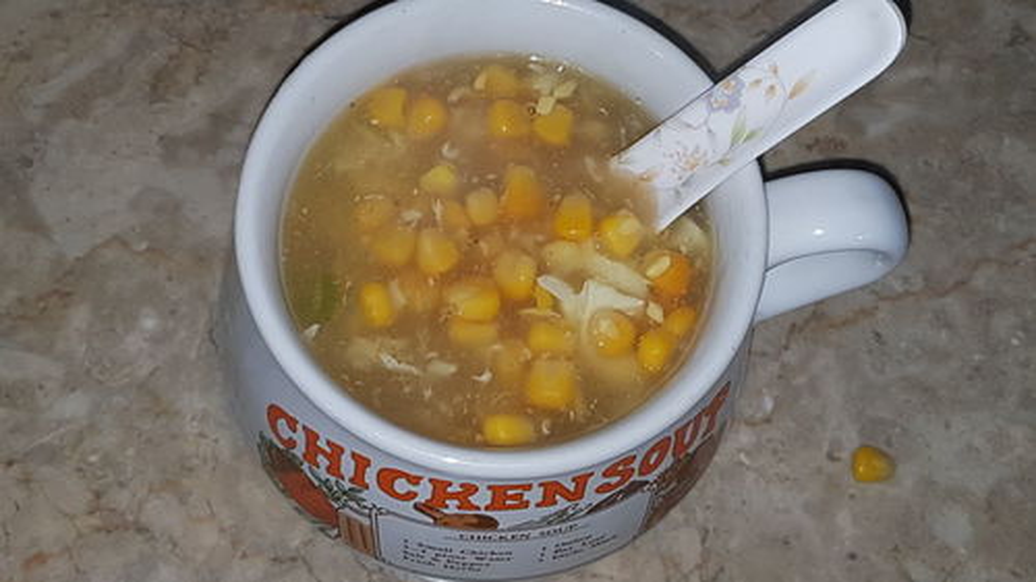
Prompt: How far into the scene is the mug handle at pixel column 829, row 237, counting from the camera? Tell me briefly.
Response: The depth is 49.5 centimetres.

